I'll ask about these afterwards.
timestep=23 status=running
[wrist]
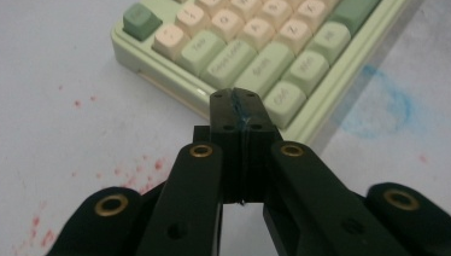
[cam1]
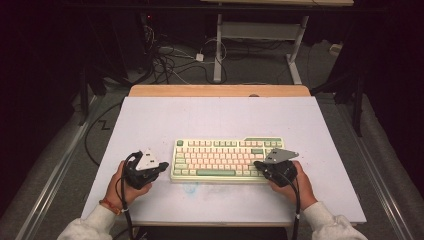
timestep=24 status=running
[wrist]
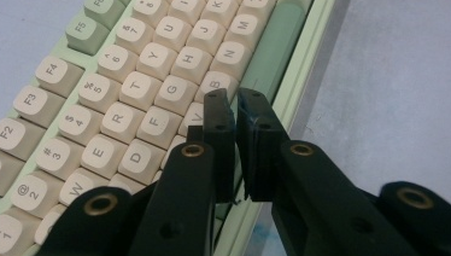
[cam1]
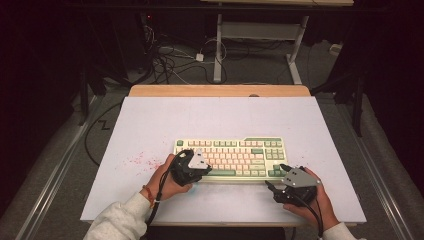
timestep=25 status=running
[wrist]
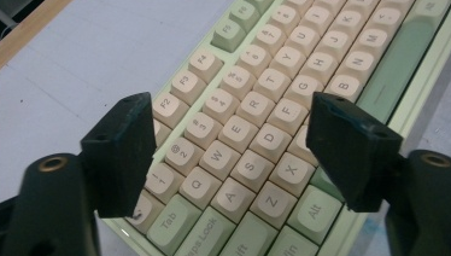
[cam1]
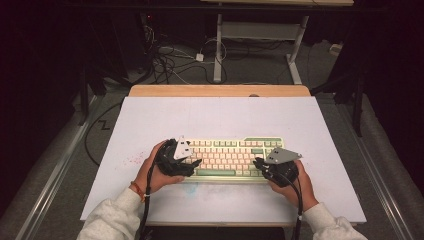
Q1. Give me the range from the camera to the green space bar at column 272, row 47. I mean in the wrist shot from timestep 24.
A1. Somewhere near 133 millimeters.

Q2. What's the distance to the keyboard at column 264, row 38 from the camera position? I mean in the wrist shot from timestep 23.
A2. That's 149 millimeters.

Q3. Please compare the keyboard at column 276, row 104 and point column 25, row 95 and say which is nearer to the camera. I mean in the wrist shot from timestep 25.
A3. The keyboard at column 276, row 104.

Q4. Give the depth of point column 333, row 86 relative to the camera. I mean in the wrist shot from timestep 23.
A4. About 139 millimeters from the camera.

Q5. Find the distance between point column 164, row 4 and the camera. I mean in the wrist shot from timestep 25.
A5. Maybe 271 millimeters.

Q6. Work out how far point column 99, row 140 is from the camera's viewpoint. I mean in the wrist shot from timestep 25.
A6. Looks like 72 millimeters.

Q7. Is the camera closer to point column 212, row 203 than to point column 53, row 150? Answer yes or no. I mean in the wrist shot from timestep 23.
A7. Yes

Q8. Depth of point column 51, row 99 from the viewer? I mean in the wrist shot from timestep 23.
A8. Somewhere near 190 millimeters.

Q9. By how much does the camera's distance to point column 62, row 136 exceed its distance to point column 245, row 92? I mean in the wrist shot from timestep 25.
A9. It's 61 millimeters deeper.

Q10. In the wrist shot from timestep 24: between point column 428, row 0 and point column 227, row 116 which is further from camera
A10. Point column 428, row 0 is more distant.

